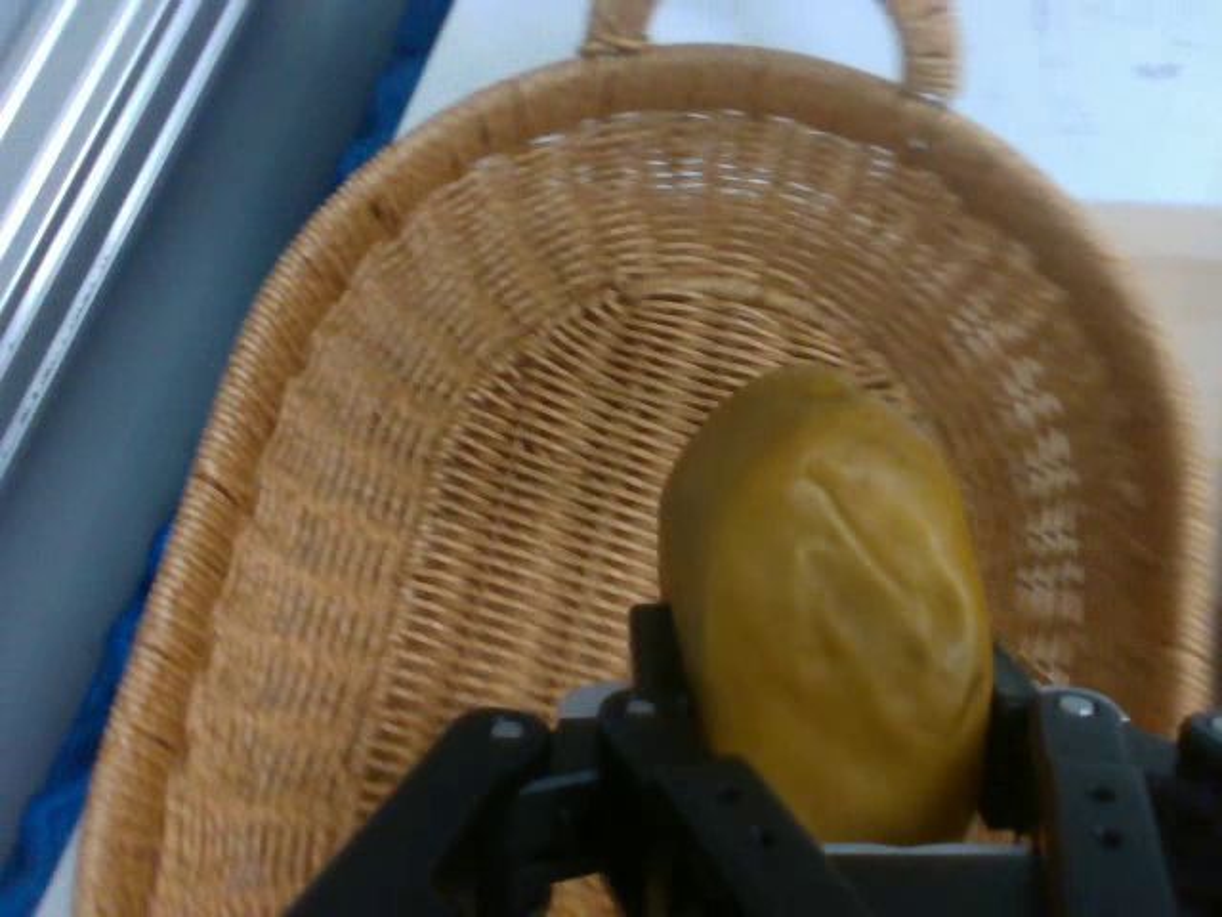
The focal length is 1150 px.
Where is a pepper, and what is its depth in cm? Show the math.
Pixel: (841, 602)
Endpoints: (682, 648), (981, 575)
Apparent size = √((981 − 682)² + (648 − 575)²) = 308 px
Actual size ≈ 4.0 cm
Depth = focal length × actual size ÷ apparent size = 1150 × 4.0 ÷ 308 = 14.9 cm
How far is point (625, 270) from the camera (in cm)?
40.5
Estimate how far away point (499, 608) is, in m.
0.383
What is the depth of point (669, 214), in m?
0.399
